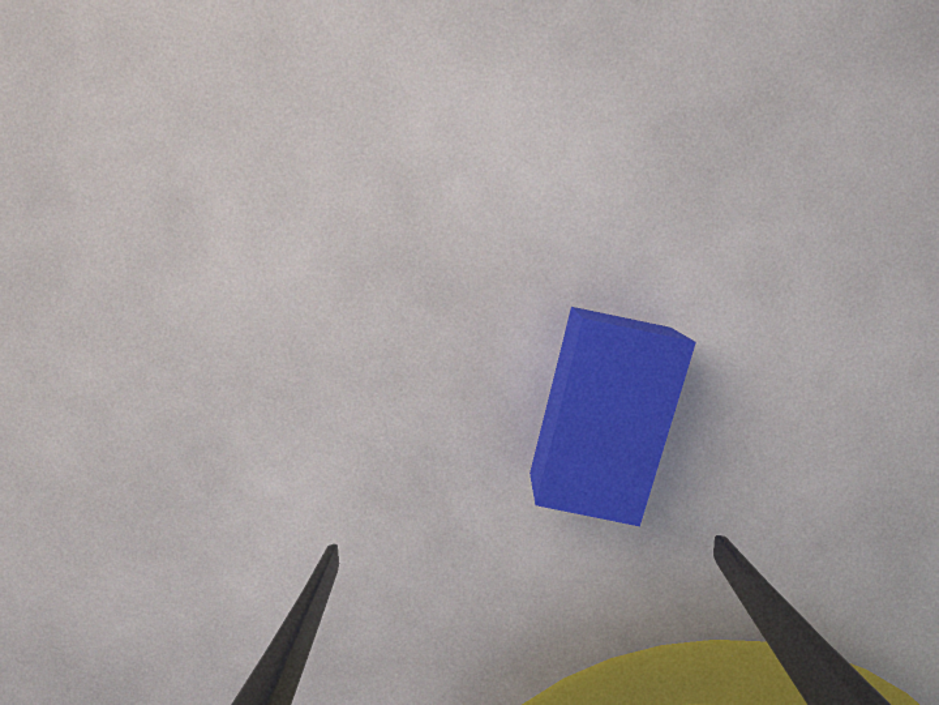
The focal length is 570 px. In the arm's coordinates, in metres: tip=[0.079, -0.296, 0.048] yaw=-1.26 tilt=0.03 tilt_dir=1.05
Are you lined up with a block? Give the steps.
Block: at (608, 415)
Going straight down, the gripper lands at: (512, 438)
Offset right in the picture ≈ 0.028 m
Offset up in the picture ≈ 0.016 m
Picture right, in the arm's axes = (cos(yaw), sin(yaw)) = (cos(-1.26), sin(-1.26)) = (0.306, -0.952)
Picture up, in the arm's axes = (-sin(yaw), cos(yaw)) = (0.952, 0.306)
Move = offset right · picture right + offset up · picture up = 0.028 · (0.306, -0.952) + 0.016 · (0.952, 0.306) = (0.024, -0.022) m
New position = tip + move = (0.079, -0.296) + (0.024, -0.022) = (0.103, -0.318) m
Distance to move = √(0.024² + (-0.022)²) = 0.033 m
Lined up (within 0.02 m)? 0.033 ≥ 0.02, so no
